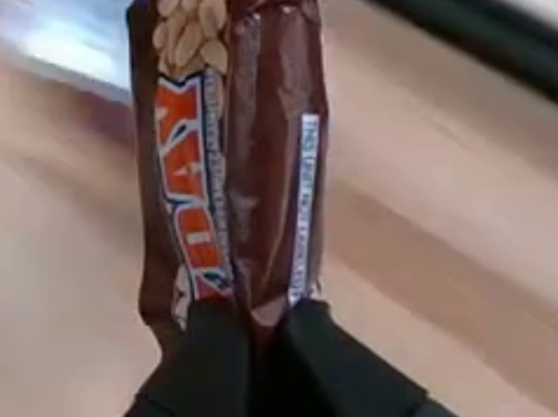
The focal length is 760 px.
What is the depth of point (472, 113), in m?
0.285
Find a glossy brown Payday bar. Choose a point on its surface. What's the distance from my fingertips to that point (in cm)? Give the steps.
Where the fingertips would meet: pixel (273, 332), depth ≈ 10.9 cm
Glossy brown Payday bar: pixel (223, 12), depth ≈ 10.8 cm
Forward = object depth - fingertip depth = 10.8 - 10.9 = -0.1 cm
Right of the fingertips ≈ -0.7 cm
Down from the fingertips ≈ -4.6 cm
Distance = √(forward² + right² + down²) = √((-0.1)² + (-0.7)² + (-4.6)²) = 4.7 cm
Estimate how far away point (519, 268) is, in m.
0.266
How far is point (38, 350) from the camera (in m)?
0.289
